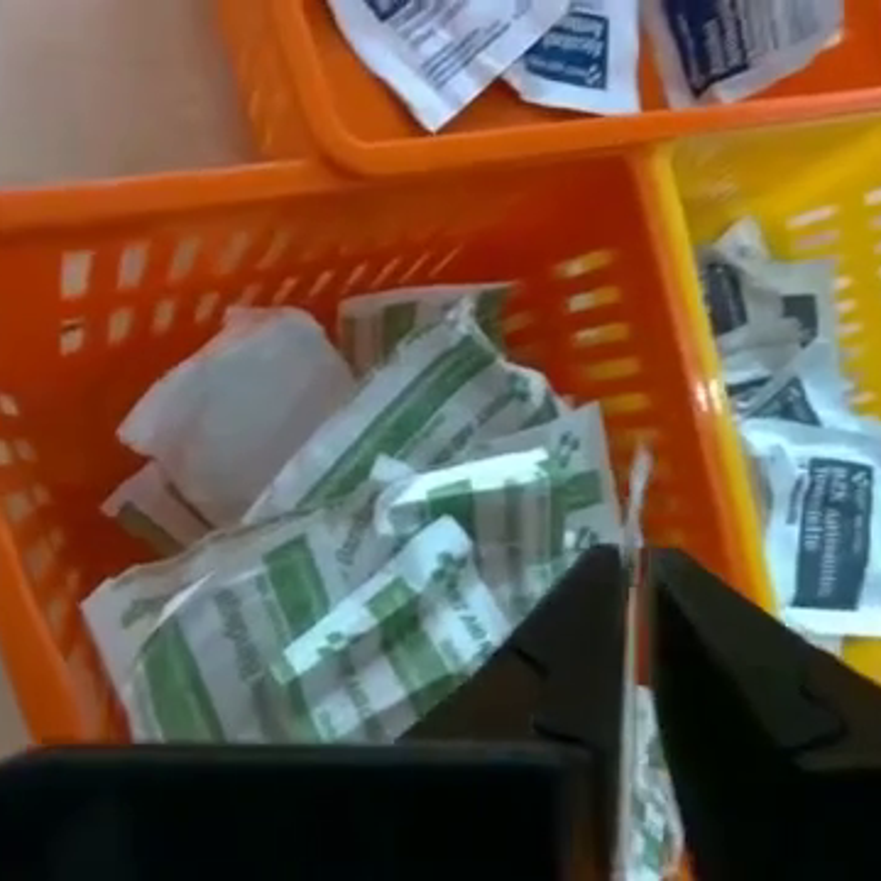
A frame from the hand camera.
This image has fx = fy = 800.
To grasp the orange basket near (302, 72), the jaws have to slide left.
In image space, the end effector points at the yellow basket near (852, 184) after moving up.
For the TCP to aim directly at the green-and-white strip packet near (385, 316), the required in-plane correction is 4.2 centimetres to the left and 2.8 centimetres up.
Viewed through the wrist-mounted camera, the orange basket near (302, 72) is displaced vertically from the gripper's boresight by 6.6 centimetres up.
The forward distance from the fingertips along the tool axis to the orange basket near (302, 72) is 1.9 centimetres.
